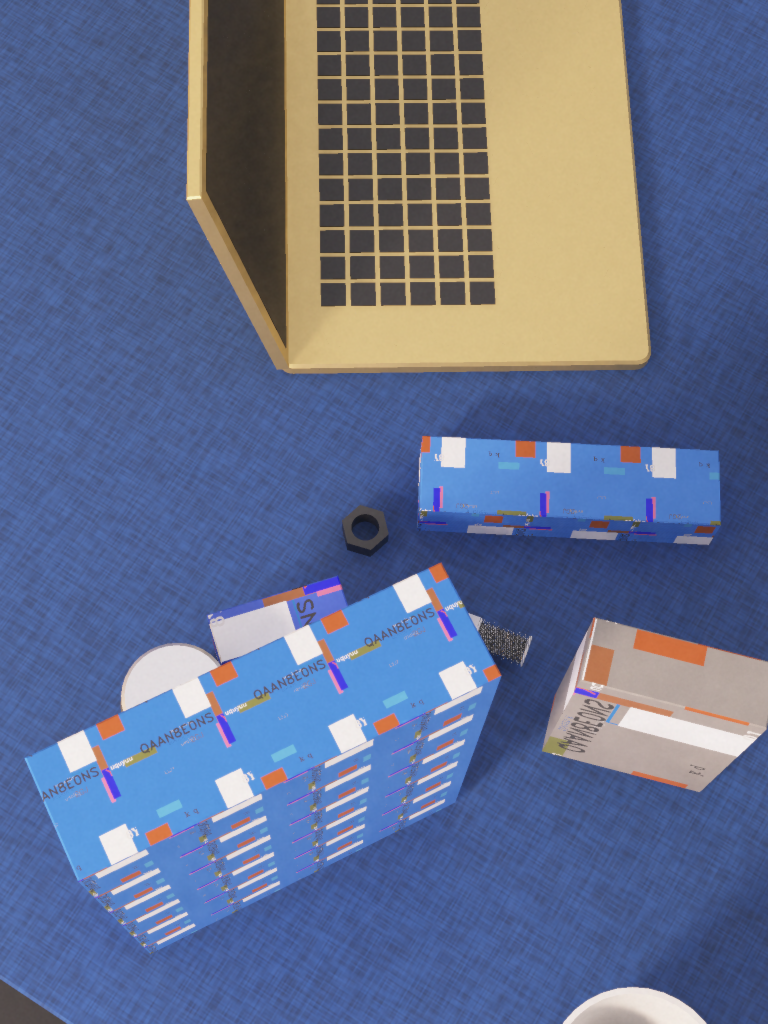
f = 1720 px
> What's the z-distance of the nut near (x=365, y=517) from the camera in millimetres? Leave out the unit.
1051
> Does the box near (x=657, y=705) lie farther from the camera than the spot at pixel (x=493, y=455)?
No.
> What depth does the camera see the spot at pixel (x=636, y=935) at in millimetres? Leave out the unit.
978
